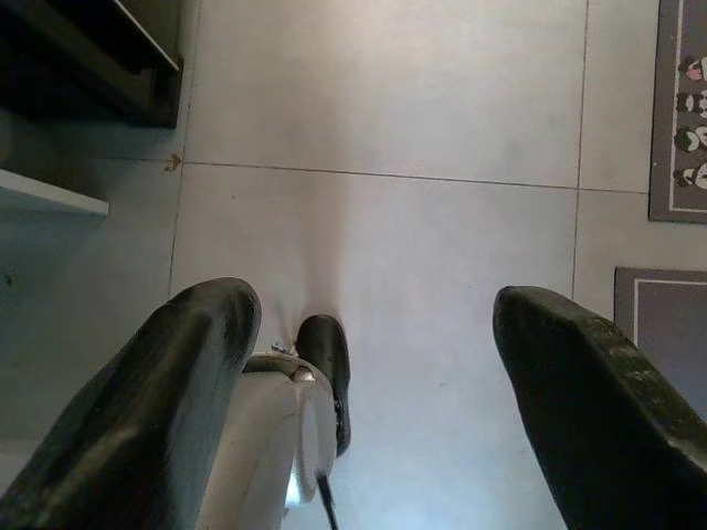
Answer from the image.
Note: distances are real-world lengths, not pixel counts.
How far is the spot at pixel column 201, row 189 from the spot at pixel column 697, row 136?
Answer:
72.3 centimetres
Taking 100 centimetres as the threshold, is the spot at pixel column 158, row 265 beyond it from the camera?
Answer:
no
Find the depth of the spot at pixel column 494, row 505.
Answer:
63.3 centimetres
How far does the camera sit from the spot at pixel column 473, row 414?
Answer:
63.1 centimetres
